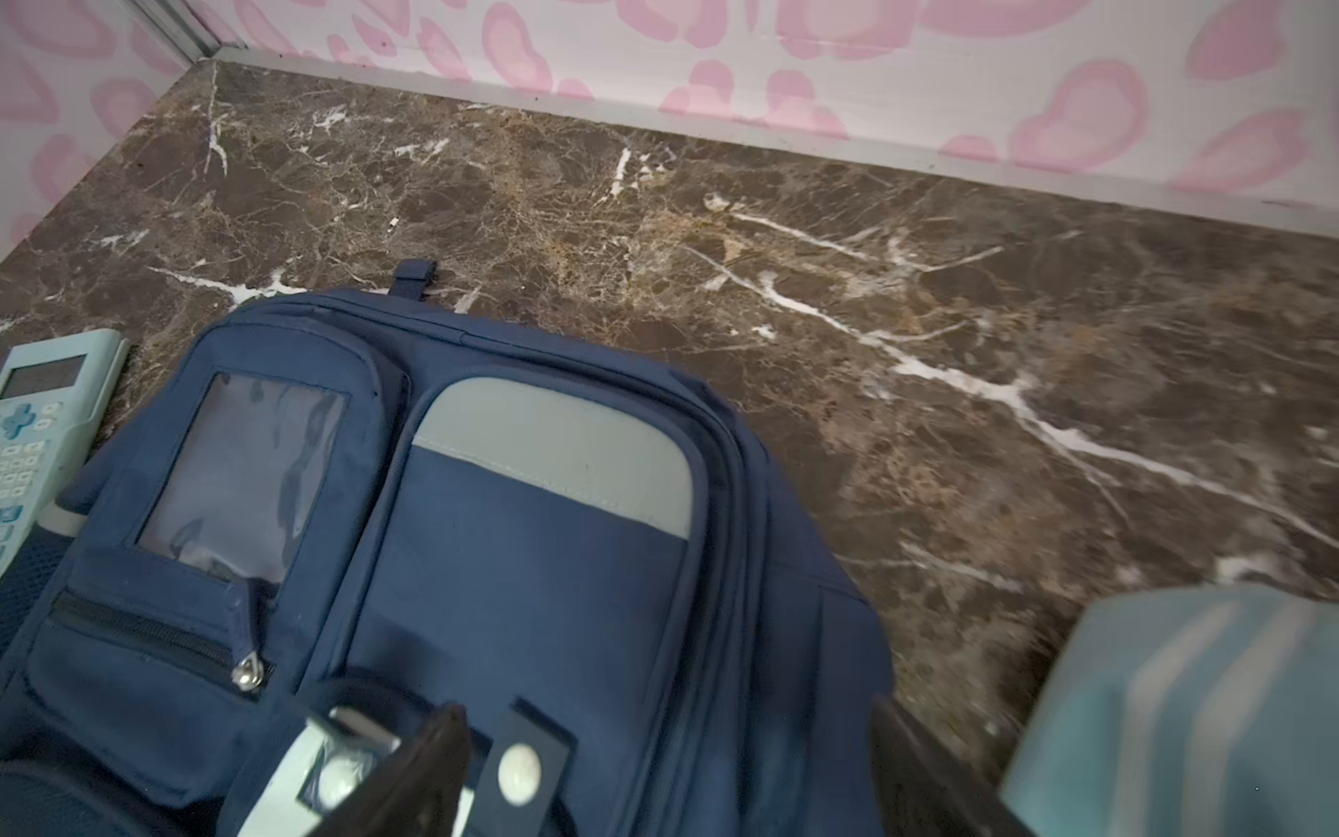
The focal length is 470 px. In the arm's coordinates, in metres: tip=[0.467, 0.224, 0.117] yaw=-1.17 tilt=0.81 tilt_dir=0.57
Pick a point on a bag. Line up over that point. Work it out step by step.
Bag: at (542, 566)
Spot straight below the gripper: (692, 651)
Error right in the picture ≈ -0.050 m
Error up in the picture ≈ 0.025 m
Picture right, in the arm's axes = (cos(yaw), sin(yaw)) = (cos(-1.17), sin(-1.17)) = (0.390, -0.921)
Picture up, in the arm's axes = (-sin(yaw), cos(yaw)) = (0.921, 0.390)
Move = error right × picture right + error up × picture up = -0.050 × (0.390, -0.921) + 0.025 × (0.921, 0.390) = (0.004, 0.056) m
Target = tip + move = (0.467, 0.224) + (0.004, 0.056) = (0.471, 0.280) m
Distance to move = √(0.004² + 0.056²) = 0.056 m
Lined up already (within 0.02 m)? 0.056 ≥ 0.02, so no
